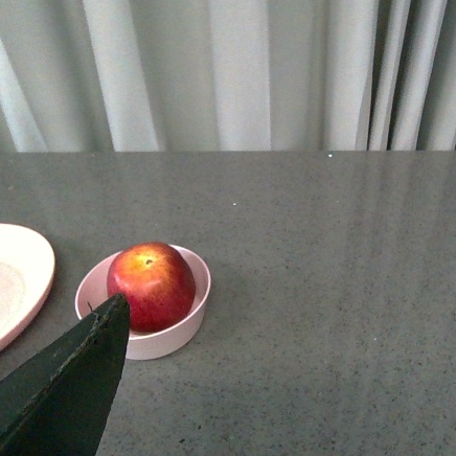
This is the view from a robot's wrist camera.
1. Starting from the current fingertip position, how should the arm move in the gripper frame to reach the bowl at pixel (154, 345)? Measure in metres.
left by 0.104 / down by 0.205 / forward by 0.172
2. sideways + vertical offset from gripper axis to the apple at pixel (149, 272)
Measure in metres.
left by 0.108 / down by 0.149
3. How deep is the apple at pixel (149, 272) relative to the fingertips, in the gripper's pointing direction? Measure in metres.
0.201
